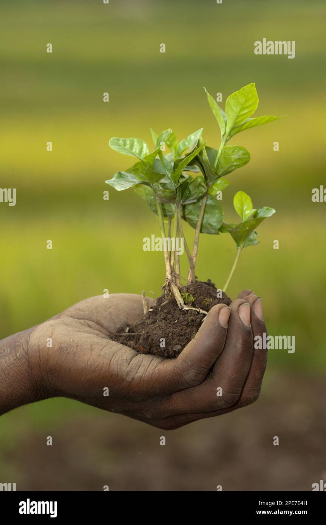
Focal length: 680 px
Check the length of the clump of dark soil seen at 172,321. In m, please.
About 0.069 m
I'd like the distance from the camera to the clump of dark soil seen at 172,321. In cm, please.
About 43.8 cm
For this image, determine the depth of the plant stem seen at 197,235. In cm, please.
About 47.1 cm
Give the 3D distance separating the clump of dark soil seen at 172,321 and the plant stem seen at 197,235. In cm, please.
About 6.7 cm
